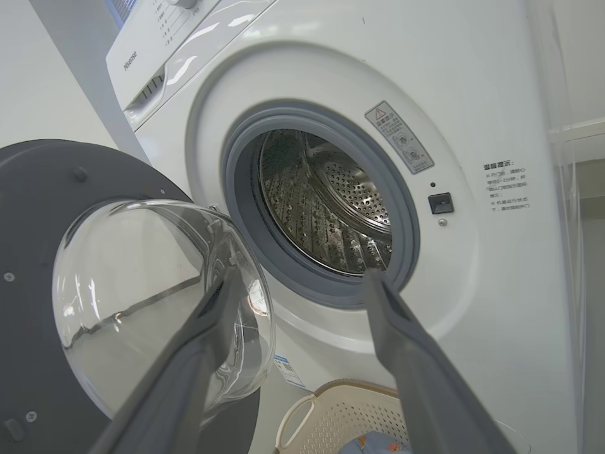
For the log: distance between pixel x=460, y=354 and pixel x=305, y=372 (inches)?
approximately 15.3 inches
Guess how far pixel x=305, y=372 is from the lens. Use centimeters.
approximately 68.5 centimeters
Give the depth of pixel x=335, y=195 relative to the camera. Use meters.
approximately 0.664 meters
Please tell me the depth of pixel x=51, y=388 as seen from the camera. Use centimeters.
approximately 20.3 centimeters
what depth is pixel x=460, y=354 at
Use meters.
approximately 0.389 meters
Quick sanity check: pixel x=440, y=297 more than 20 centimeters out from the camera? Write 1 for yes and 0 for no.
1
